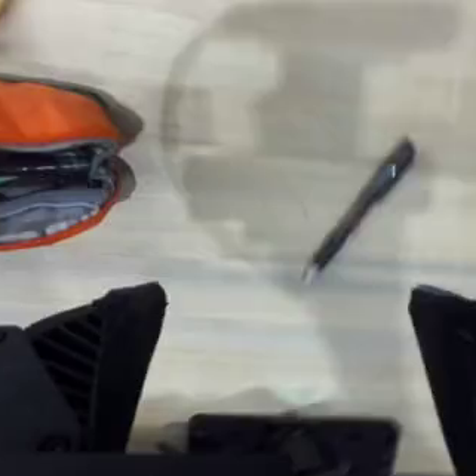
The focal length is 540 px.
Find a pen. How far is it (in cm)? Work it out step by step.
Location: (401, 157)
Edge pixels: (302, 275), (412, 145)
Size in pixels = sqrt((412 - 302)^2 + (275 - 145)^2) = 170 px
Actual size: about 13.9 cm
Depth = focal length * actual size / size in pixels = 540 * 13.9 / 170 = 44.2 cm
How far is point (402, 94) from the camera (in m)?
0.420
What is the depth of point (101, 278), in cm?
44.2
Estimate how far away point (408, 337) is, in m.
0.496
